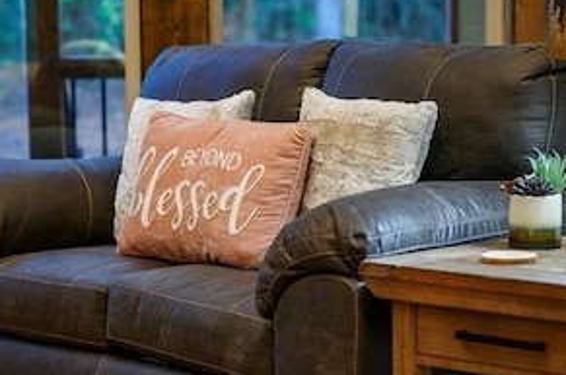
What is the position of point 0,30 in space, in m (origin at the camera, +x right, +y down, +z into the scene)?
(-0.79, -0.44, 4.85)

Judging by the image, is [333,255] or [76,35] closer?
[333,255]

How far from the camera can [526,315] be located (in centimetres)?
279

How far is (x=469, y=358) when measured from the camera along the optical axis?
9.54 ft

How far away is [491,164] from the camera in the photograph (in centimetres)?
359

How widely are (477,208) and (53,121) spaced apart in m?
1.86

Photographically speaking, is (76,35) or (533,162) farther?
(76,35)

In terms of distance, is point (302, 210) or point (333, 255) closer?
point (333, 255)

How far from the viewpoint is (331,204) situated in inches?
124

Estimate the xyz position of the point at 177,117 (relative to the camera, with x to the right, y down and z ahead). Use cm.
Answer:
(-24, -16, 394)

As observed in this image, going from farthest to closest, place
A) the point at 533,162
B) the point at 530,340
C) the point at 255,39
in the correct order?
the point at 255,39, the point at 533,162, the point at 530,340

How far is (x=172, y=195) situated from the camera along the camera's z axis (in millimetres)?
3771

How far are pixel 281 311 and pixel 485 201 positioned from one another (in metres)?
0.49

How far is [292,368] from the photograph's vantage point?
3169mm

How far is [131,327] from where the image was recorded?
355cm

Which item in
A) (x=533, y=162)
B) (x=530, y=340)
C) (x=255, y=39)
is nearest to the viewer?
(x=530, y=340)

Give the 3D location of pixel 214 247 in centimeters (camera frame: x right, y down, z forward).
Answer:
(-15, 13, 367)

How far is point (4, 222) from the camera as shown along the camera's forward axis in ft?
13.1

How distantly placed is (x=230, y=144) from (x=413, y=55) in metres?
0.45

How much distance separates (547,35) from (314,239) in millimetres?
556

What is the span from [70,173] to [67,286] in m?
0.48

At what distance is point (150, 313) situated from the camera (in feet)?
11.5

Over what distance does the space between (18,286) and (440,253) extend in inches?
45.7
